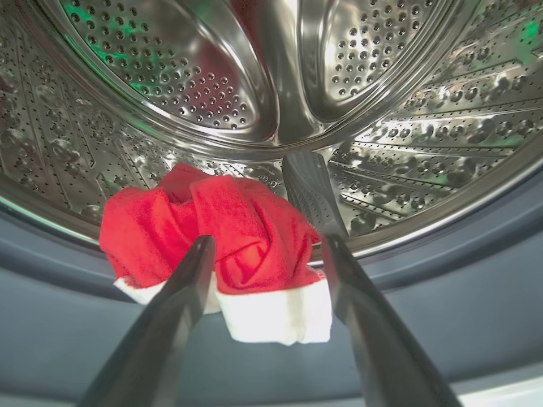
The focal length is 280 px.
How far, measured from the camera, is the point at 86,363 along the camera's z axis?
0.132 metres

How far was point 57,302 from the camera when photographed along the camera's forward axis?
142 millimetres

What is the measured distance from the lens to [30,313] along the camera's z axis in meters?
0.129

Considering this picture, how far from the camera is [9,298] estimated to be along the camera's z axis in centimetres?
12.5

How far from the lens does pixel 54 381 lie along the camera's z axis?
0.119 metres

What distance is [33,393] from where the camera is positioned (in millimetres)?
111
